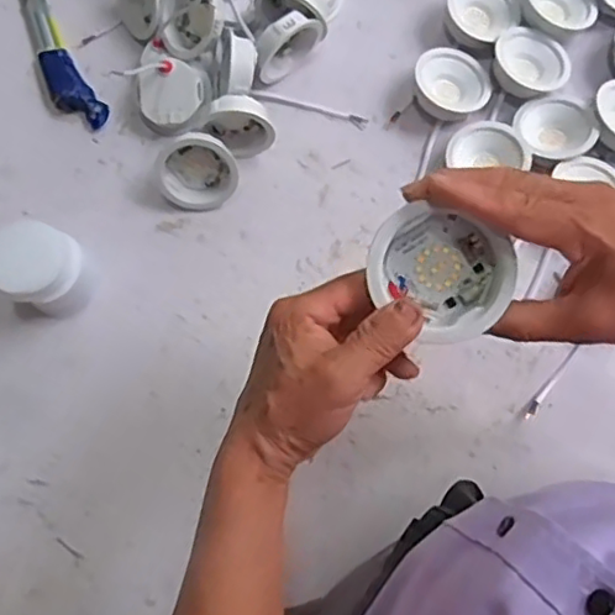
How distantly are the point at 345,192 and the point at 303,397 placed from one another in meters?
0.360

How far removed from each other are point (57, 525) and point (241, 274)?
0.856ft

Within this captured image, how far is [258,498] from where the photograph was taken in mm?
337

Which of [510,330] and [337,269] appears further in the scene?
[337,269]

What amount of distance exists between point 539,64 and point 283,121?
9.85 inches

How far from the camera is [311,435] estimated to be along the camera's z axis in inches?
13.37

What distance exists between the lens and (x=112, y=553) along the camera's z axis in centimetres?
58.0

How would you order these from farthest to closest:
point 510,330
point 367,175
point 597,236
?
point 367,175 → point 510,330 → point 597,236

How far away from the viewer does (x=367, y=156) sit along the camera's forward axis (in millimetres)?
664

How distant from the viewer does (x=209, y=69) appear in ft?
2.196

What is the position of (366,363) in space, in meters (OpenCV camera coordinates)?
(0.028, 0.026, 0.337)

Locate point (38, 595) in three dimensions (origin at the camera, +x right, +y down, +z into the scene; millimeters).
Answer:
(-217, 232, 575)

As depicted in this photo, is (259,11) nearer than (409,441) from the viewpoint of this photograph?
No

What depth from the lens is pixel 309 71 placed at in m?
0.682

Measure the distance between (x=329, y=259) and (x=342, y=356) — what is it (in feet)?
1.006

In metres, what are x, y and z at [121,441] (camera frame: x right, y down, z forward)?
(-0.158, 0.113, 0.601)

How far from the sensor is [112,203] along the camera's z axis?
64.9 centimetres

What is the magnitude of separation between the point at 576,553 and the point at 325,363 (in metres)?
0.134

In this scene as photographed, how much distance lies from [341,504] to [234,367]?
14.7cm

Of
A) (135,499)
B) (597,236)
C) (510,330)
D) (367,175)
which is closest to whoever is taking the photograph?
(597,236)

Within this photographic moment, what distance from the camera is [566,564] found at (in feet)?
0.999

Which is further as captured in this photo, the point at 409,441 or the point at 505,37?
the point at 505,37

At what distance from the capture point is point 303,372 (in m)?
0.333
